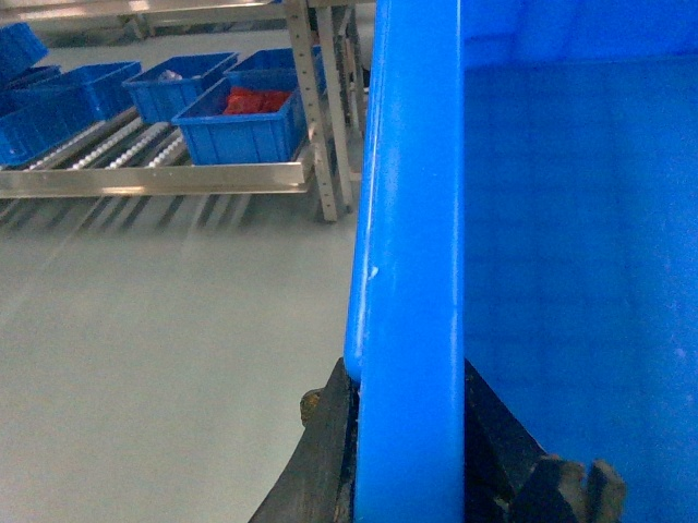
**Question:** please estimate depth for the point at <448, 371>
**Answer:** Looks like 6.7 cm.

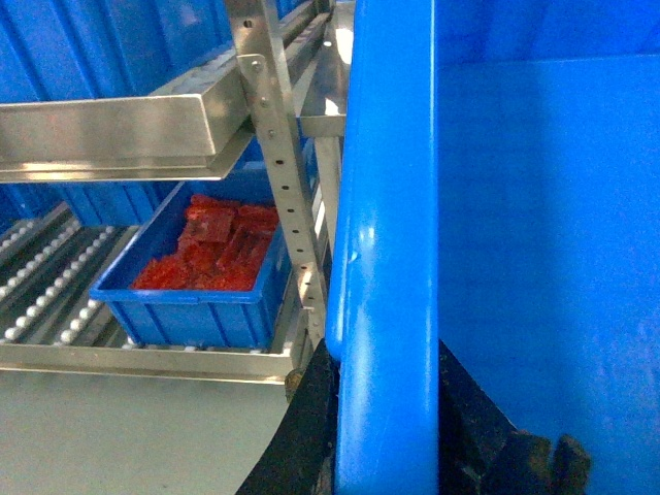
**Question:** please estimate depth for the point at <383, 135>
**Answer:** Looks like 7.9 cm.

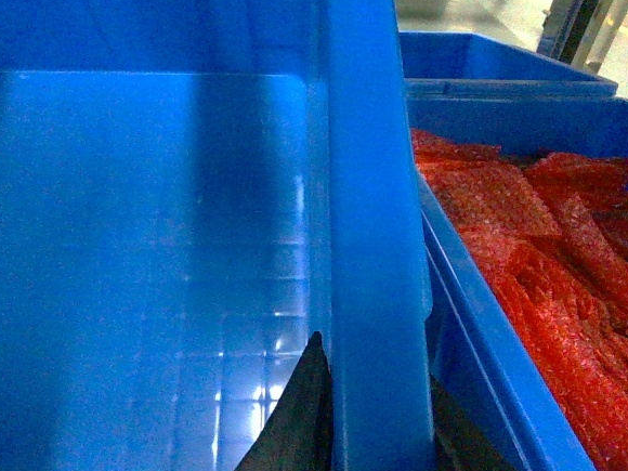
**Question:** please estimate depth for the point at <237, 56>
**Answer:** Looks like 27.8 cm.

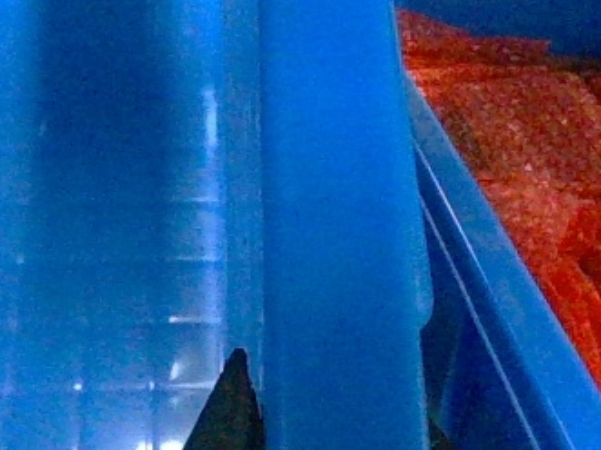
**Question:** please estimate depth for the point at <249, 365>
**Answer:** Looks like 8.3 cm.

